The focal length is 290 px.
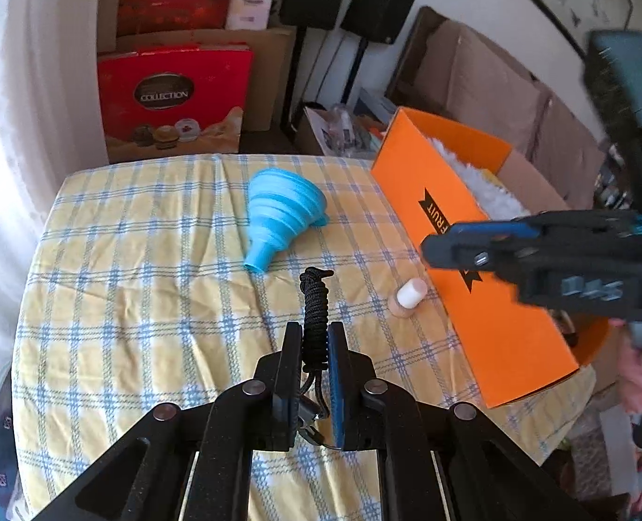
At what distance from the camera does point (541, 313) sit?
5.63 inches

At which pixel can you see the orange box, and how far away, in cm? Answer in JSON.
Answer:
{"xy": [493, 312], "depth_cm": 18.5}

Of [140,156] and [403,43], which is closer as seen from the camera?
[140,156]

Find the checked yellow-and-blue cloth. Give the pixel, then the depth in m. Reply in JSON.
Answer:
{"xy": [137, 284], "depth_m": 0.177}

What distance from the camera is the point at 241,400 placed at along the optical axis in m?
0.071

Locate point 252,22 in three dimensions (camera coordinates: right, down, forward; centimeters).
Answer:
(-14.5, -52.1, 46.0)

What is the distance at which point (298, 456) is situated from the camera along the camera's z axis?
0.461 feet

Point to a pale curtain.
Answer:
[11,121]

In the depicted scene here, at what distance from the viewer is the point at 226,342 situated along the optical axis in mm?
175

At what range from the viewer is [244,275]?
0.207m

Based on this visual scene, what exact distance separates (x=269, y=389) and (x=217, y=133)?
0.578 m

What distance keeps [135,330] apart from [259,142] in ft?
1.901

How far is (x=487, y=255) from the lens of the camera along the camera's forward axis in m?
0.119

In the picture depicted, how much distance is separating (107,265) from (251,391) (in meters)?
0.179

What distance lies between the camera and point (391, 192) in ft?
1.001

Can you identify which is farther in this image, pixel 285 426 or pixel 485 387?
pixel 485 387

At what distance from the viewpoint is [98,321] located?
151 mm

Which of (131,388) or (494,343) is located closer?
(131,388)

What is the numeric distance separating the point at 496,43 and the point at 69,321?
1445mm

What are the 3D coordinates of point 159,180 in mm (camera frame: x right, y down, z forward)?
(-155, -77, 240)
